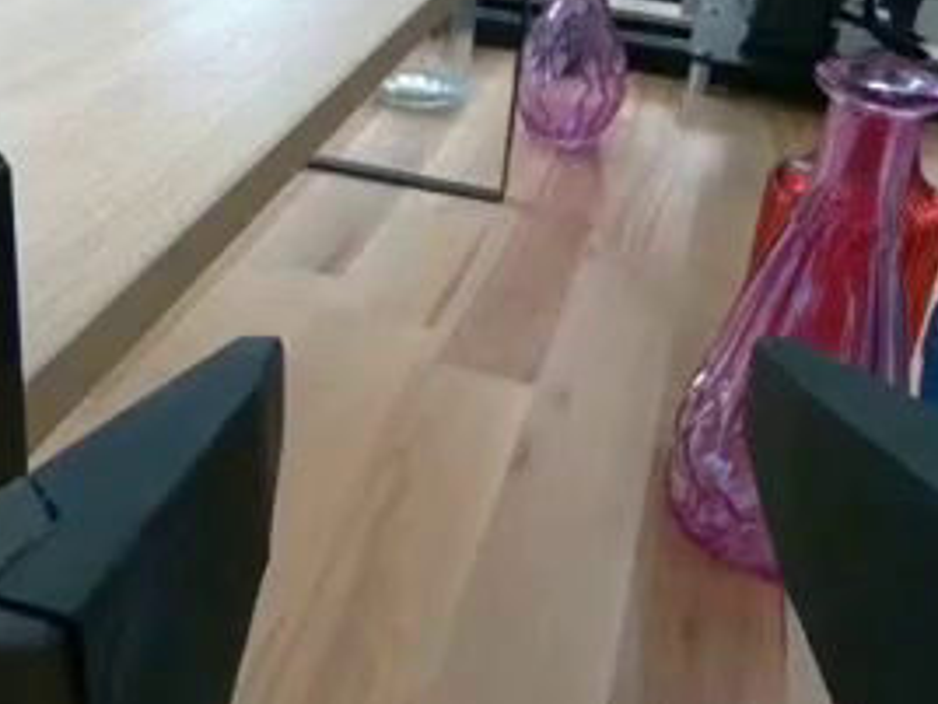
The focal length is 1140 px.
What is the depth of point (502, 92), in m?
0.686
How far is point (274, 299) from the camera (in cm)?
44.8
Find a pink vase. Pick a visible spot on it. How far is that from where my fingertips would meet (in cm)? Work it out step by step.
Where the fingertips would meet: pixel (532, 391), depth ≈ 11.0 cm
Pink vase: pixel (827, 299), depth ≈ 29.9 cm
Ahead = object depth - fingertip depth = 29.9 - 11.0 = 18.9 cm
Right of the fingertips ≈ 9.6 cm
Down from the fingertips ≈ 0.9 cm
Straight-line distance = √(ahead² + right² + down²) = √(18.9² + 9.6² + 0.9²) = 21.2 cm
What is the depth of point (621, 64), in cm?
61.2
